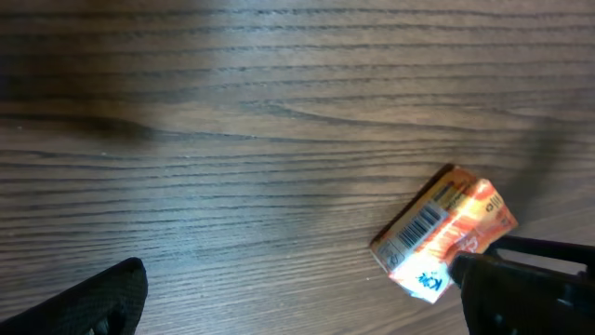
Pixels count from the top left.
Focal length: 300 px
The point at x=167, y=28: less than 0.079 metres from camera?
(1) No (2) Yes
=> (1) No
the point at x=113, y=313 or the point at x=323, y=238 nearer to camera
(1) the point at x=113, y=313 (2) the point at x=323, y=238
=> (1) the point at x=113, y=313
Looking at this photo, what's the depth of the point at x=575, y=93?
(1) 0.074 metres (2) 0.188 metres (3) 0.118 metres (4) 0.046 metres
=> (2) 0.188 metres
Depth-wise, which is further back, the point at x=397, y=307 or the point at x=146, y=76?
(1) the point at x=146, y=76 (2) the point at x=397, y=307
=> (2) the point at x=397, y=307
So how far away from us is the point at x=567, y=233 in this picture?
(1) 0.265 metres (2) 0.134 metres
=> (1) 0.265 metres
